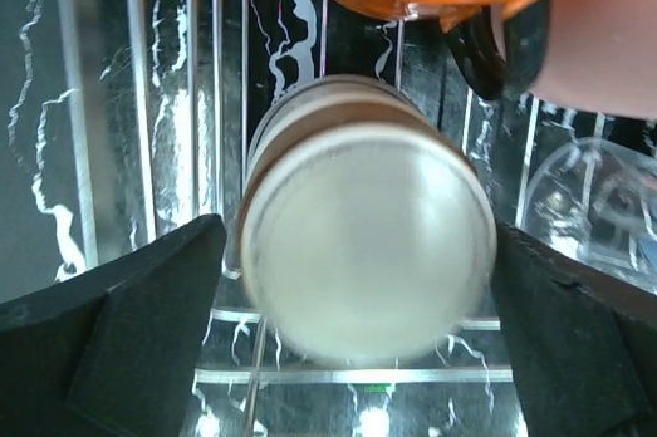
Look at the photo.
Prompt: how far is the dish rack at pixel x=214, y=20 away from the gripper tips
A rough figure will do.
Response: 5 inches.

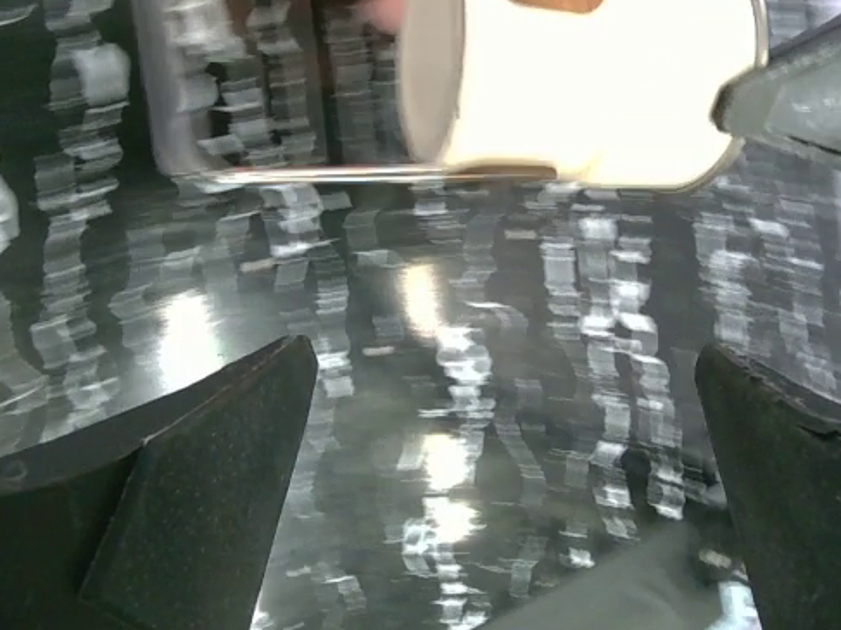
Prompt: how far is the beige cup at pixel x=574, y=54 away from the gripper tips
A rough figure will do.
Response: 3 inches.

